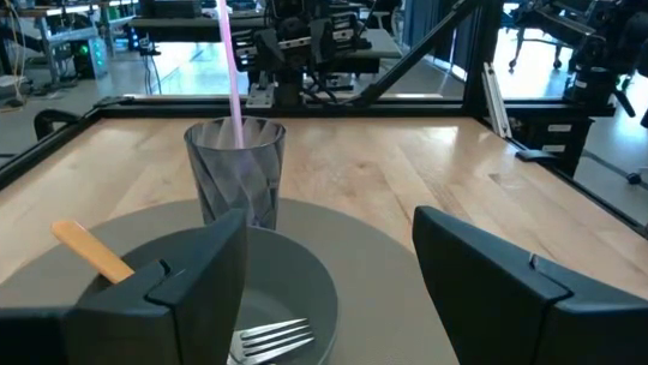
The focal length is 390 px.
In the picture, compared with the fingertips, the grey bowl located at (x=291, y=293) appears lower.
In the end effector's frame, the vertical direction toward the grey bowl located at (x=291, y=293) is down.
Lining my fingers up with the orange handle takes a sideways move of 16.1 centimetres left.
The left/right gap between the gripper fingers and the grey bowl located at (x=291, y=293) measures 1.2 centimetres left.
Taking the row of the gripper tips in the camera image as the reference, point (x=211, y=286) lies below it.
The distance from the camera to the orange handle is 26.0 centimetres.
